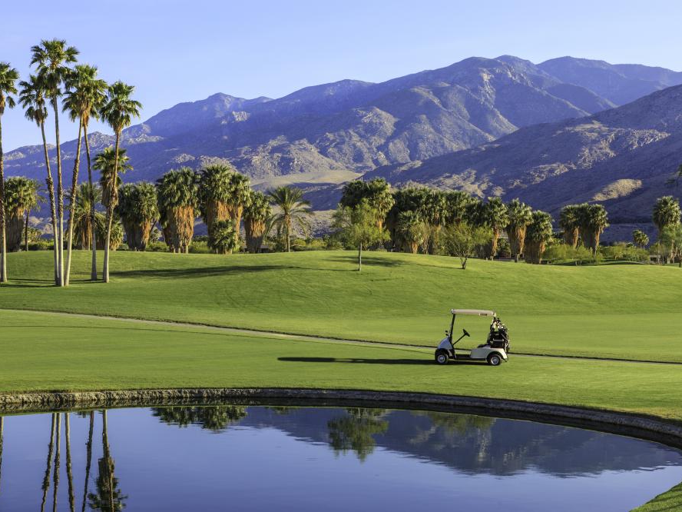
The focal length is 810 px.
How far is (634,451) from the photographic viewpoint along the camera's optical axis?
23473mm

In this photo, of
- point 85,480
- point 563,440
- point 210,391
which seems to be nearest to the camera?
point 85,480

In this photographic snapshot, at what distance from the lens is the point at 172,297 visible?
7566 cm

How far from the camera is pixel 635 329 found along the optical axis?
64038 millimetres

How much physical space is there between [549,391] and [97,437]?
1615 cm

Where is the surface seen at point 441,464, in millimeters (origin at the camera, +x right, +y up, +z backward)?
(2802, -5788, -22403)

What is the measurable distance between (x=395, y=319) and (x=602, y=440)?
46.2 m

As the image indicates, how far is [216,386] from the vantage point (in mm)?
30191

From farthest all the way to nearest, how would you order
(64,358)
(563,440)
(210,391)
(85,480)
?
(64,358) > (210,391) > (563,440) > (85,480)

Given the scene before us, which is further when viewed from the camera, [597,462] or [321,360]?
[321,360]

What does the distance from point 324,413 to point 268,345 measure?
56.9 ft

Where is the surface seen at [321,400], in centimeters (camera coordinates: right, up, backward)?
(-72, -531, -2973)

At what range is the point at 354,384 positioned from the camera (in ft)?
103

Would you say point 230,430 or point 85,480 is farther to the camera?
point 230,430

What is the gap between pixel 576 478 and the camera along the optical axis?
21326 millimetres

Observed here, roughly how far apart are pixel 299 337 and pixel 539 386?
73.9ft

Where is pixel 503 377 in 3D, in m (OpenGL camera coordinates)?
(6.82, -5.08, -33.91)

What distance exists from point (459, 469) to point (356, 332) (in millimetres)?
33664

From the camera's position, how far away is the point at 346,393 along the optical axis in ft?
97.7

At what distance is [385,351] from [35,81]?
53186mm

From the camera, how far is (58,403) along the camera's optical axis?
92.3ft

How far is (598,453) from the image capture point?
23.5m
